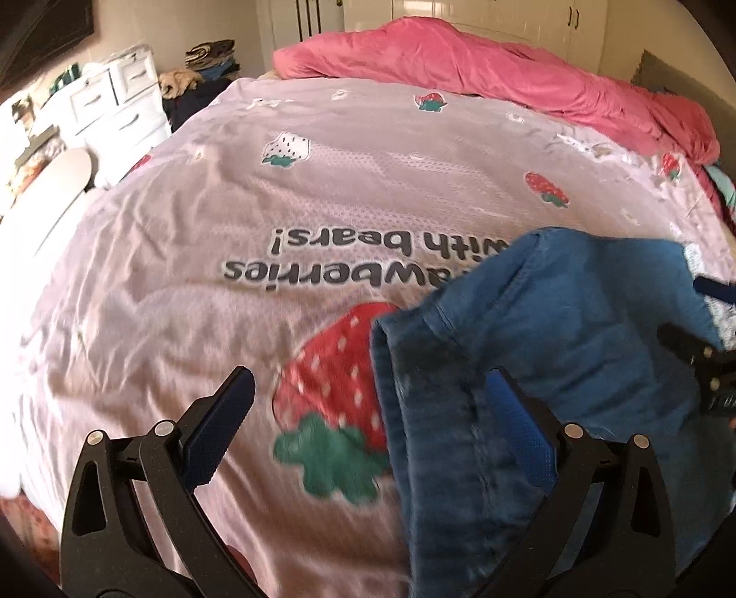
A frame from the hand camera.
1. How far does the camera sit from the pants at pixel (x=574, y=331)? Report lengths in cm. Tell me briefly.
From where the picture was taken, the pants at pixel (x=574, y=331) is about 14 cm away.
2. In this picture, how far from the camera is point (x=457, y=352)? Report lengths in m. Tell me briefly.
From the viewpoint of this photo, point (x=457, y=352) is 0.14 m away.
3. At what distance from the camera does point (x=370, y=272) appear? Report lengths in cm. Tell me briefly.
In this image, the depth of point (x=370, y=272) is roughly 19 cm.
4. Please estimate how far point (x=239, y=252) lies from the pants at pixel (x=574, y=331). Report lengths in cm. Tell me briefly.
Measured point to point, point (x=239, y=252) and the pants at pixel (x=574, y=331) are 24 cm apart.
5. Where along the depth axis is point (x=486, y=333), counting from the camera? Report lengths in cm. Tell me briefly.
Point (x=486, y=333) lies at roughly 14 cm from the camera.
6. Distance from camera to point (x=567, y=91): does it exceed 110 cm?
No.
